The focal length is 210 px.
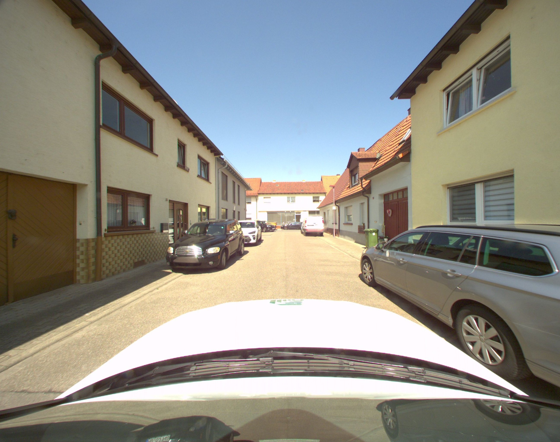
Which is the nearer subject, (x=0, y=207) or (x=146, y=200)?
(x=0, y=207)

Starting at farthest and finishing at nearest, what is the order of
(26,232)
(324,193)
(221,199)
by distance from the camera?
(324,193) → (221,199) → (26,232)

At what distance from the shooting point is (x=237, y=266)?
7061 mm

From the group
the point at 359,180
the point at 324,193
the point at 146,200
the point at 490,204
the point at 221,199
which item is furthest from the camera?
the point at 324,193

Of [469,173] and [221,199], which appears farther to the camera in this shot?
[221,199]

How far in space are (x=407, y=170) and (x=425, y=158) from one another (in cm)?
107

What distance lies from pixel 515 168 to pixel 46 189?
1007 centimetres

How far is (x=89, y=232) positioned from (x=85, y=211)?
21.3 inches

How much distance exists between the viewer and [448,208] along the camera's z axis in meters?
6.41

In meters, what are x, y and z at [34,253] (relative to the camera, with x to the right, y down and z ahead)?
(-5.24, 0.71, 4.40)

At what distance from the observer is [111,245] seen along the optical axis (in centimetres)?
596

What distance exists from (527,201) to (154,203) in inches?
413

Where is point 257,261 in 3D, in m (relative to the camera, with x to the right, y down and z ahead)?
(-1.01, 1.56, 7.91)

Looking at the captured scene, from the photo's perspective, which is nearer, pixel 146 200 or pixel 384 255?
pixel 384 255

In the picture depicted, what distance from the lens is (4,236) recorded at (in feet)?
12.8

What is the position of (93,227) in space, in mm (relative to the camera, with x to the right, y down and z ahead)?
(-4896, 191, 5374)

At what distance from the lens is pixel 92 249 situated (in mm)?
5379

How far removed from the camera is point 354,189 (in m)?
14.5

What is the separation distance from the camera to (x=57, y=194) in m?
4.85

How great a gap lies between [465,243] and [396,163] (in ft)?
22.0

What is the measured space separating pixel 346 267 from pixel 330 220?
608 inches

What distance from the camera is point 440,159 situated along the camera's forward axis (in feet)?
21.2

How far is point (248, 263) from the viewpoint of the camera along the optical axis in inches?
298
